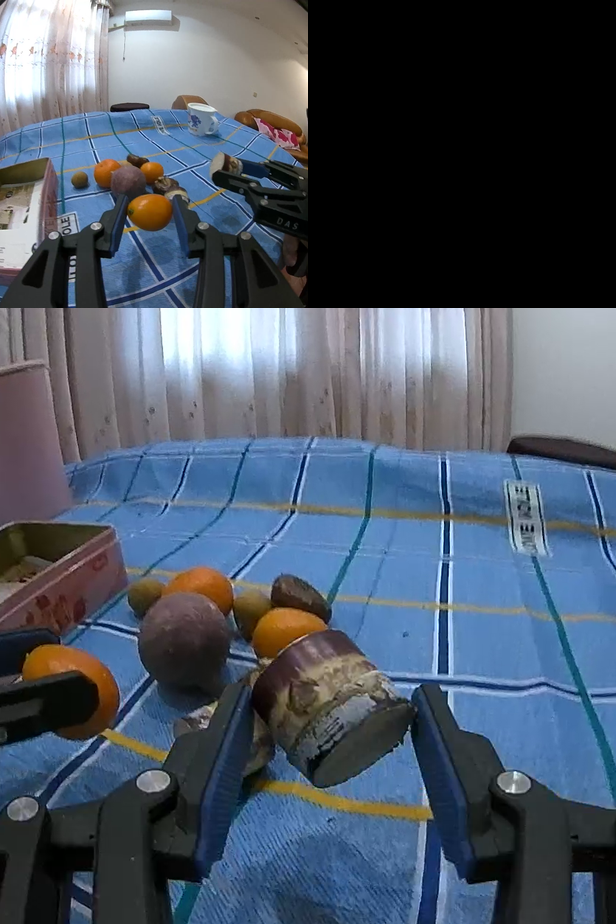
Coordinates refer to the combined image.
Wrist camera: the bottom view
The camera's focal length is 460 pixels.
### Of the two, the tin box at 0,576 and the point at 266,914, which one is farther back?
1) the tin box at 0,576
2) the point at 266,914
1

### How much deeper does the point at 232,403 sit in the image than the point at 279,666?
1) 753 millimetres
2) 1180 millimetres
2

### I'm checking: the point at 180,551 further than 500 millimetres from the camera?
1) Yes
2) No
2

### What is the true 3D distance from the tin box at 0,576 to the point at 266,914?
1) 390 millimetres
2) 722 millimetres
1

